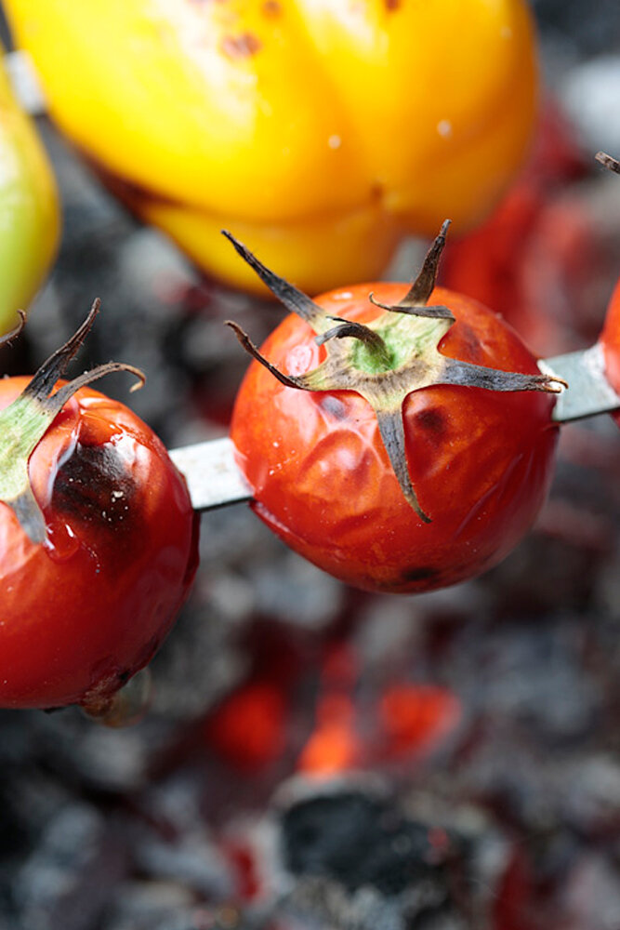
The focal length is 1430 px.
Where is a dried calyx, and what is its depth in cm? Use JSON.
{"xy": [386, 354], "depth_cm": 21.8}
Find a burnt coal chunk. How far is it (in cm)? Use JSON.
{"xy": [356, 844], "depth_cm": 30.3}
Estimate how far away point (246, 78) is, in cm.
27.8
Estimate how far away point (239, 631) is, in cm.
34.9
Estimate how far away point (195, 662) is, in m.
0.339
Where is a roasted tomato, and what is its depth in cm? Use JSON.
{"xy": [393, 431], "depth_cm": 21.1}
